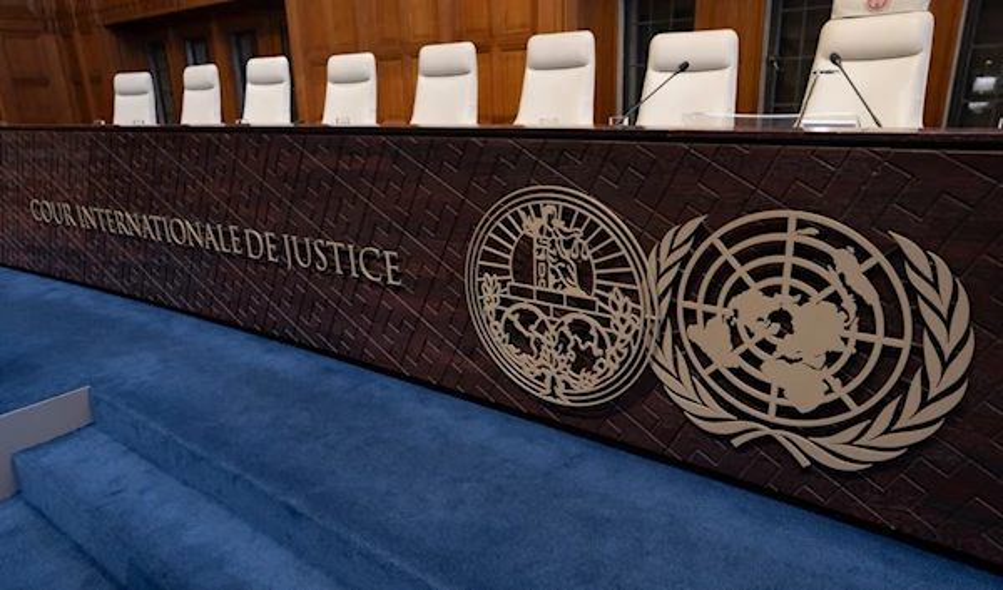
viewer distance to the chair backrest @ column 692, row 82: 4.06 meters.
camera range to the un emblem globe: 1.96 meters.
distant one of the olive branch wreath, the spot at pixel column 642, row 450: The spot at pixel column 642, row 450.
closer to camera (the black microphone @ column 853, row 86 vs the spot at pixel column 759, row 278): The spot at pixel column 759, row 278.
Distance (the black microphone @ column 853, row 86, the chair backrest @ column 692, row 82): 1.45 meters.
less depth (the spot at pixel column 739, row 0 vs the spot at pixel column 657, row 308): The spot at pixel column 657, row 308.
